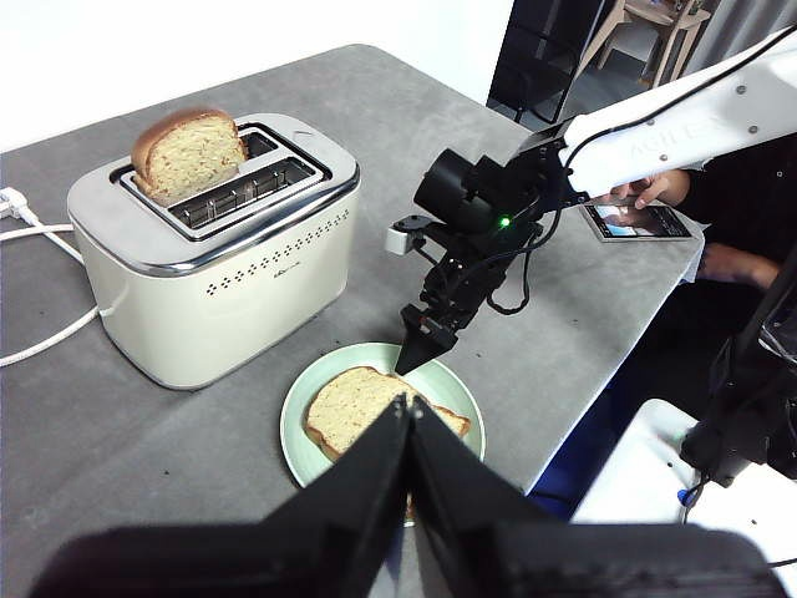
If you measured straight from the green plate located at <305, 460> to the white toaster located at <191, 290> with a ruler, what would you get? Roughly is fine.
I'd say 190 mm.

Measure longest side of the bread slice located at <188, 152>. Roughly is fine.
close to 101 mm

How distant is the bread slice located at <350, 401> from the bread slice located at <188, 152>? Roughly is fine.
It's about 276 mm.

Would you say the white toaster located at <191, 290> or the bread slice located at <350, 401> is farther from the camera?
The bread slice is further.

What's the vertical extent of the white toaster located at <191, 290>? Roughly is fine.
It stands 182 mm high.

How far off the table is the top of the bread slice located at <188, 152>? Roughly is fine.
It reaches 224 mm.

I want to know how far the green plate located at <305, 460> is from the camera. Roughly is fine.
I'd say 527 mm.

